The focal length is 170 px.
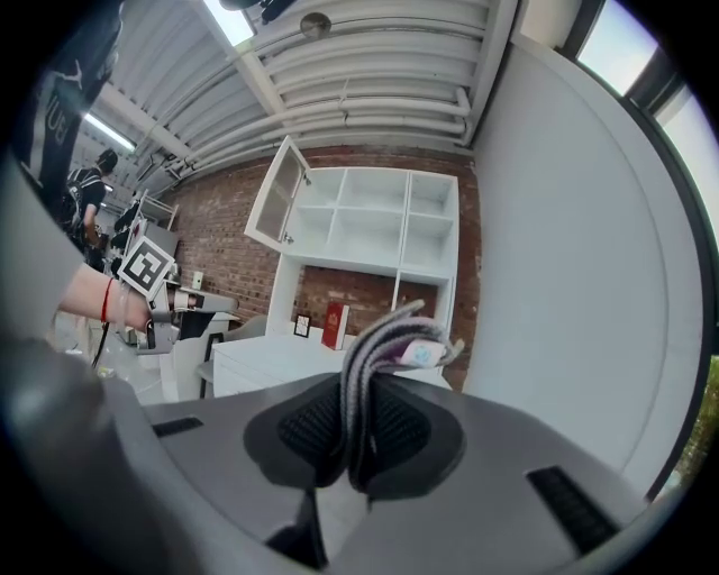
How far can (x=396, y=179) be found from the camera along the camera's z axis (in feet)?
3.288

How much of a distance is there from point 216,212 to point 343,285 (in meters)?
1.832

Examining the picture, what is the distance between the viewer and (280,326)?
103.9cm

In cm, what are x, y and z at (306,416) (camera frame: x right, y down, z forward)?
(-2.4, 5.8, 6.2)

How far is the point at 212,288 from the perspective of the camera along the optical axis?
1408 millimetres

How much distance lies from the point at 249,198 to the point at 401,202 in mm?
1531

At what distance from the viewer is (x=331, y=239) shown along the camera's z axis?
0.969 metres

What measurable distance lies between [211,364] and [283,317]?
648 mm

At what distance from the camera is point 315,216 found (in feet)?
3.557

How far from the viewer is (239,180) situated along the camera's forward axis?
5.115 ft

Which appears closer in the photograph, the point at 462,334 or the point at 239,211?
the point at 462,334

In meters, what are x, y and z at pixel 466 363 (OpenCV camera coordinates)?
(0.741, 0.540, 1.017)

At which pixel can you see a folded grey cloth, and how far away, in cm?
(390, 347), 9.6 cm

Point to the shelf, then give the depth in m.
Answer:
[371, 230], 1.170 m

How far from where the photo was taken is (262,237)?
2.562ft

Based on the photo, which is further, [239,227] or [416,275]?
[239,227]

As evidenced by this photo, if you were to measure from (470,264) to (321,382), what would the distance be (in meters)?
1.326

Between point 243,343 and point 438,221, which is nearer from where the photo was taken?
point 243,343

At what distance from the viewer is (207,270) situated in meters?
1.452
